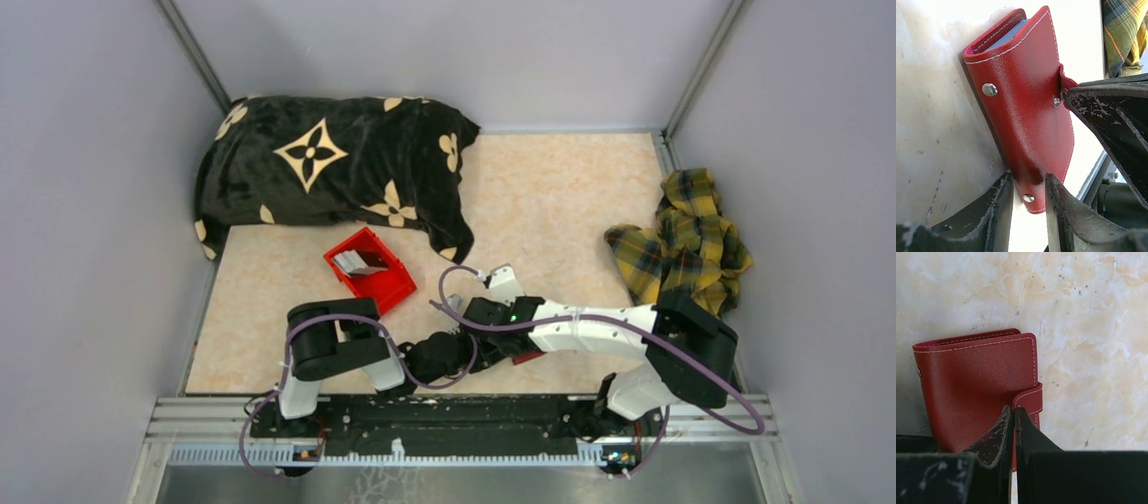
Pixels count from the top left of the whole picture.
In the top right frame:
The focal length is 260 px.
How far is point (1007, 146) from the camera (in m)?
0.135
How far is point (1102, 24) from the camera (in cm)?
36.3
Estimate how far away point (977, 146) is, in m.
0.129
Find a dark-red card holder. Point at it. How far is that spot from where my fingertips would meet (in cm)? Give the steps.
Where the fingertips would meet: at (1026, 178), depth ≈ 14.9 cm
Dark-red card holder: at (1025, 108), depth ≈ 12.9 cm
Ahead = object depth - fingertip depth = 12.9 - 14.9 = -2.0 cm
Right of the fingertips ≈ 0.0 cm
Down from the fingertips ≈ -3.7 cm
Distance = √(ahead² + right² + down²) = √((-2.0)² + 0.0² + (-3.7)²) = 4.2 cm
